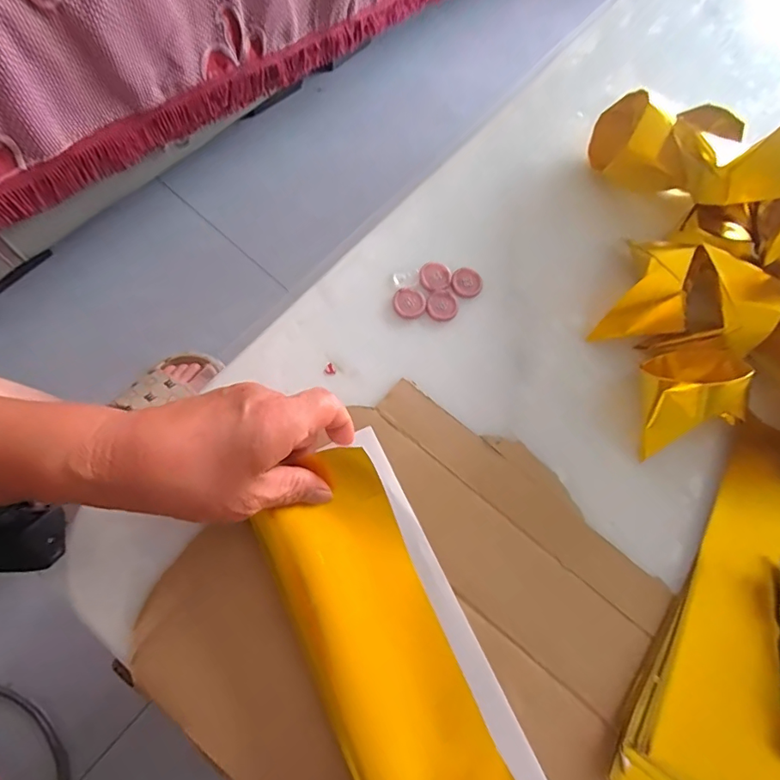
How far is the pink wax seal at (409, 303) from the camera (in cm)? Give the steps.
Edge pixels: (392, 303), (426, 303)
Real size ≈ 2.6 cm
Size in pixels = 426 − 392 = 34 px
Focal length ≈ 480 px
Depth = focal length × real size / size in pixels = 480 × 2.6 / 34 = 36.7 cm
